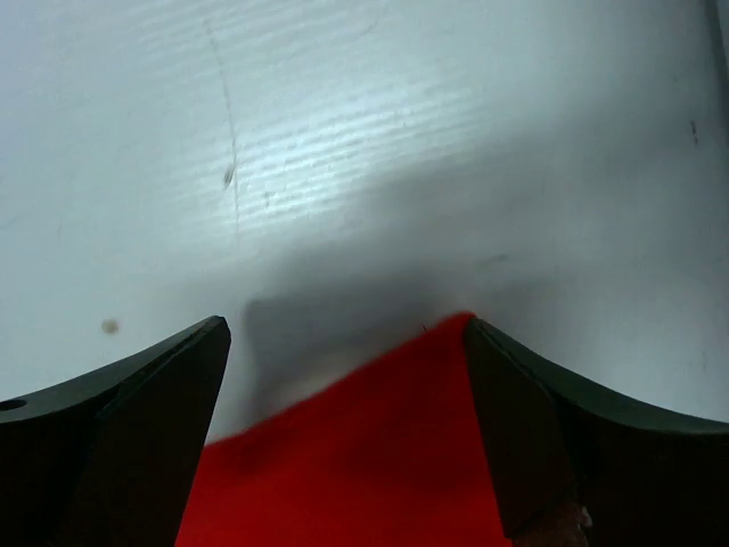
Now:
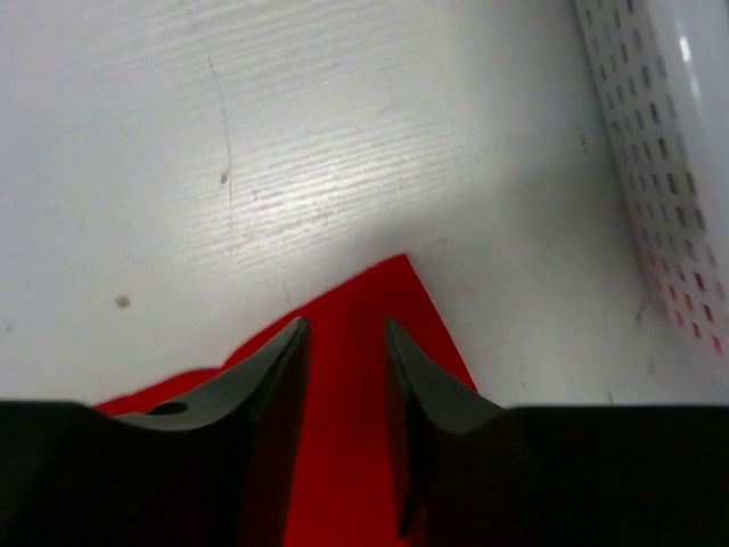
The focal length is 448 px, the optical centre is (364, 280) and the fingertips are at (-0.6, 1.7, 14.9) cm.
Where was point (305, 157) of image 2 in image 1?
[330, 151]
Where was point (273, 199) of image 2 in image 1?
[290, 204]
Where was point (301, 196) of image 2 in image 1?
[324, 200]
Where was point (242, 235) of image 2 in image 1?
[251, 248]
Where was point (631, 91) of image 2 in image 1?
out of view
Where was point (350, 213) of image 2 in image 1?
[385, 222]
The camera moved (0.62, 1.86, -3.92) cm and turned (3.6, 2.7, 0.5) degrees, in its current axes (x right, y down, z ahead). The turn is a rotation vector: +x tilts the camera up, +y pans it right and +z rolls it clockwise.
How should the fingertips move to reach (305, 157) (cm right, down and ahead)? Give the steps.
In image 1: (330, 151)
Lens distortion: small
Without the rotation = (330, 151) rotated by (-3.6, -2.7, -0.5) degrees = (308, 181)
Shift in y = 181 − 157 = 24 px
Pixels from centre = 181 − 280 = -99 px
Depth = (focal length × move down − pixels from centre × move ahead) / shift = (448 × 1.86 − (-99) × (-3.92)) / 24 = (833.28 − 388.08) / 24 = 445.2 / 24 = 18.6 cm
Right of the camera = (x − centre x) × depth / focal length = (305 − 364) × 18.6 / 448 = -2.4 cm
Down from the camera = (y − centre y) × depth / focal length = (157 − 280) × 18.6 / 448 = -5.1 cm
Offset = (right, down, depth) − fingertips = (-2.4, -5.1, 18.6) − (-0.6, 1.7, 14.9) = (-1.8, -6.8, 3.7) cm
If I closed now, would that point be between the fingertips? no
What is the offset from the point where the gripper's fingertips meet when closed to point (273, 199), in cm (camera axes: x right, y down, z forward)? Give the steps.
In image 1: (290, 204)
Lens distortion: small
Without the rotation = (290, 204) rotated by (-3.6, -2.7, -0.5) degrees = (268, 233)
Shift in y = 233 − 199 = 34 px
Pixels from centre = 233 − 280 = -47 px
Depth = (focal length × move down − pixels from centre × move ahead) / shift = (448 × 1.86 − (-47) × (-3.92)) / 34 = (833.28 − 184.24) / 34 = 649.04 / 34 = 19.1 cm
Right of the camera = (x − centre x) × depth / focal length = (273 − 364) × 19.1 / 448 = -3.9 cm
Down from the camera = (y − centre y) × depth / focal length = (199 − 280) × 19.1 / 448 = -3.5 cm
Offset = (right, down, depth) − fingertips = (-3.9, -3.5, 19.1) − (-0.6, 1.7, 14.9) = (-3.3, -5.2, 4.2) cm
If I closed now, would that point be between the fingertips? no
